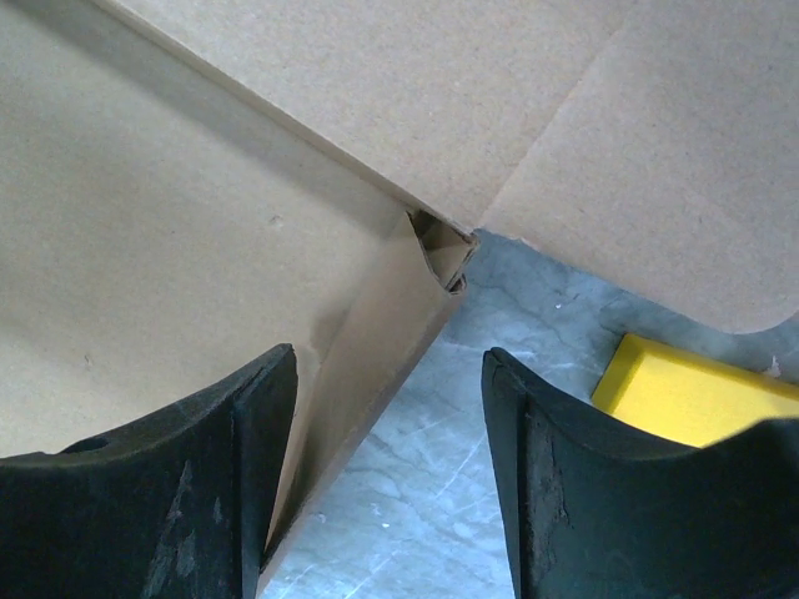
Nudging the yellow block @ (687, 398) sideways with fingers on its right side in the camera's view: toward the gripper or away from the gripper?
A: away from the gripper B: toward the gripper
B

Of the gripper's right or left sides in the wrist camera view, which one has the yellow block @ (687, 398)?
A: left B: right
B

